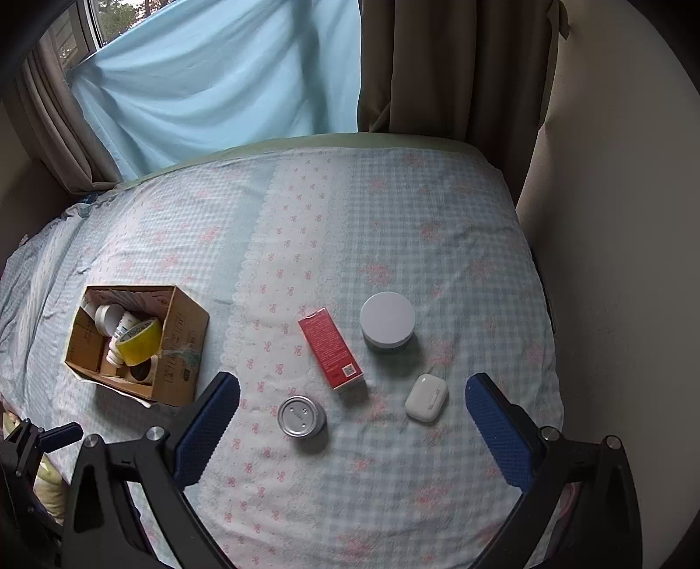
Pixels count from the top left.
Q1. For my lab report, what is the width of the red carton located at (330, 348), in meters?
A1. It measures about 0.041 m.

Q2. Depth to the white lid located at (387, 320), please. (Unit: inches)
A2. The depth is 12.6 in.

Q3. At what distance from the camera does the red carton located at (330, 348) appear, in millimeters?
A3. Close to 327 mm.

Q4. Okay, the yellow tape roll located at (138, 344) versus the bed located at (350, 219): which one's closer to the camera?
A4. The yellow tape roll.

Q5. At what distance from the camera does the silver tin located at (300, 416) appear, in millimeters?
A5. Approximately 295 mm.

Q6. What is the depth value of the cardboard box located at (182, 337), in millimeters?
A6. I'd say 333 mm.

